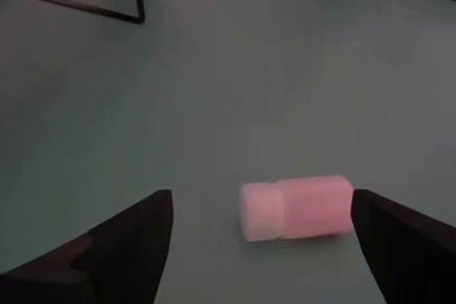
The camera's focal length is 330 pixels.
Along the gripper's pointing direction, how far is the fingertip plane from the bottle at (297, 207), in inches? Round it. 2
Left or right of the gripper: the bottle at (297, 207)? right
